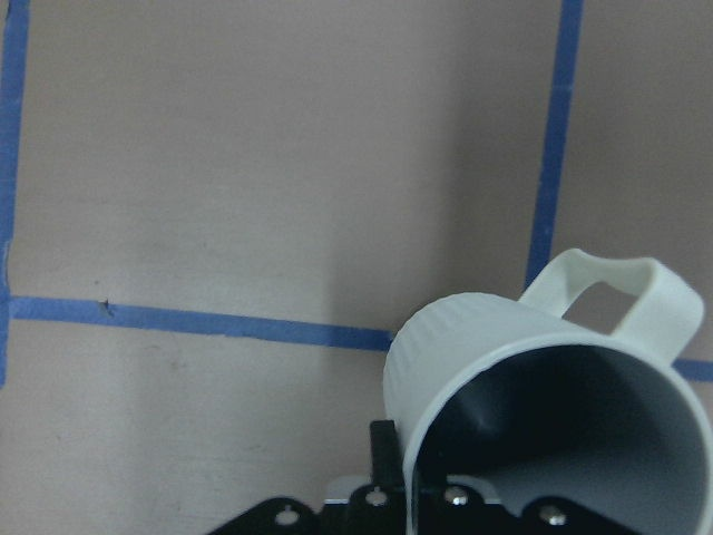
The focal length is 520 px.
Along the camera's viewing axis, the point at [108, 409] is 23.6 centimetres out.
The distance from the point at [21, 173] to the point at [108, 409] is 11.2 centimetres.
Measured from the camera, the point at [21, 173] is 22.8 centimetres away.
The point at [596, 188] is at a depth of 23.9 centimetres.
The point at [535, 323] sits 15.7 centimetres from the camera.
